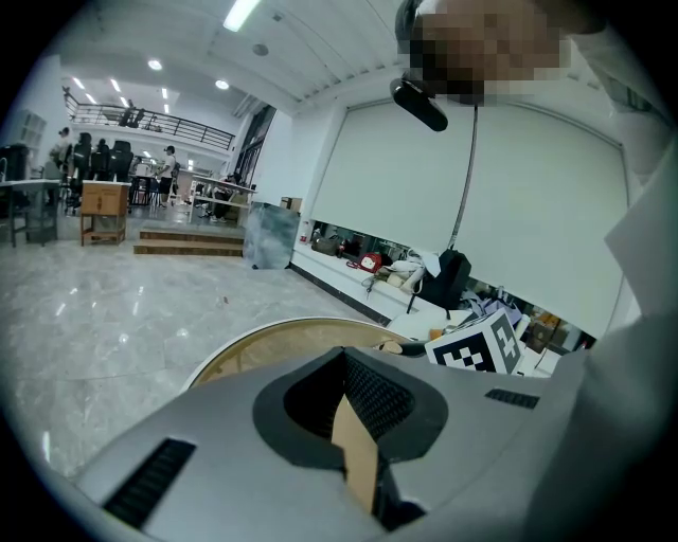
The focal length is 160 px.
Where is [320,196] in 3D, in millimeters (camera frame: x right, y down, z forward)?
(-263, -997, 2045)

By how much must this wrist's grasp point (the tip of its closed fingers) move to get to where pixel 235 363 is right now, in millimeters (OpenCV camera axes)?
(-195, 116, 122)

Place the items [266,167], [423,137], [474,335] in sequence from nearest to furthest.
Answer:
[474,335] < [423,137] < [266,167]

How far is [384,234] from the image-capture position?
5.182ft

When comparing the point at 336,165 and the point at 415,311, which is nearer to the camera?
the point at 415,311

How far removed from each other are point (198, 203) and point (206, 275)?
12.233 ft

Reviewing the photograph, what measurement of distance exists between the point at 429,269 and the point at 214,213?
3705 millimetres

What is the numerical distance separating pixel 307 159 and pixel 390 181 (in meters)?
1.282

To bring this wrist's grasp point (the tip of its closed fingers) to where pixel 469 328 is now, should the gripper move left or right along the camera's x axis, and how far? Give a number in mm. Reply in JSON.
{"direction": "right", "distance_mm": 106}

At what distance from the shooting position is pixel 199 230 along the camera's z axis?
186.0 centimetres

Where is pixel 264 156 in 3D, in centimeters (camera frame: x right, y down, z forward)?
(-161.6, -243.7, 280.9)

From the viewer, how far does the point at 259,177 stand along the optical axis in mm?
2862

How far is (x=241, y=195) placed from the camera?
2881 mm

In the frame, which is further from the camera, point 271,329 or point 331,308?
point 331,308

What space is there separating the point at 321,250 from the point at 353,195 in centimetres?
75.0

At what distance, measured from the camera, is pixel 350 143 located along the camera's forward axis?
1.778 meters

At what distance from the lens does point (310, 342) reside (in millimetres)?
369

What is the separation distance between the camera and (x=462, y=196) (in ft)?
3.704

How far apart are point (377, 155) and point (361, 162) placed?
0.209m

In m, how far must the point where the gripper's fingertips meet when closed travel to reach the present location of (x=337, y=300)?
1.563

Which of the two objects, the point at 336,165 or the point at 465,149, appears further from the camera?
the point at 336,165

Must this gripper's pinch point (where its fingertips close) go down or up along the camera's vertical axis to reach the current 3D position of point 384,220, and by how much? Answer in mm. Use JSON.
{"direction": "up", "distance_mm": 559}

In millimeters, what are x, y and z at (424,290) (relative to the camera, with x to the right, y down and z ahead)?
(645, 161, 1134)

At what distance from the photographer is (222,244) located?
198.8cm

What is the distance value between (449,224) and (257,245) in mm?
1971

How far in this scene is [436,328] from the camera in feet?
2.843

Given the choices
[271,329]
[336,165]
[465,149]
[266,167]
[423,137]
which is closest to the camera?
[271,329]
